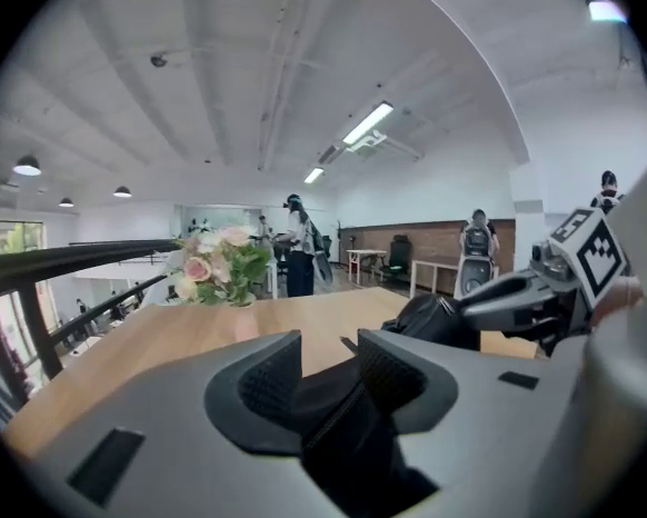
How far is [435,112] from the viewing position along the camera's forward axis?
1812mm

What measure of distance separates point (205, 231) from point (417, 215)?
360.9 cm

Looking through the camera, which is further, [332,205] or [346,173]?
[332,205]

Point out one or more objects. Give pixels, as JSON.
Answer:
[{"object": "person", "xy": [298, 247]}]

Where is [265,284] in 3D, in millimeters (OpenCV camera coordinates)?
(-1233, 535, 3449)

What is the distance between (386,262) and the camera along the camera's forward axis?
12.595ft

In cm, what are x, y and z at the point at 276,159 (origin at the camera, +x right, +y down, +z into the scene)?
(-144.3, -298.3, 449.3)

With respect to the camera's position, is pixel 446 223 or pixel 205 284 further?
pixel 446 223

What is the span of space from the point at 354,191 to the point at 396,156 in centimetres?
173.0

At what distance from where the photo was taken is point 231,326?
0.491 metres

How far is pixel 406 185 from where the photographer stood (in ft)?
10.479

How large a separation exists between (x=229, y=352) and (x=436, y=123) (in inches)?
144.98

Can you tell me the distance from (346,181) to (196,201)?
190.44 inches

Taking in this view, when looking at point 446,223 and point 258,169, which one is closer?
point 446,223

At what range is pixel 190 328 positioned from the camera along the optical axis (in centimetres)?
43.8

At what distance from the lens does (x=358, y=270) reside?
374.9 cm

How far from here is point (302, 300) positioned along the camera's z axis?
756mm

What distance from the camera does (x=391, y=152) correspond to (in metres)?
3.172
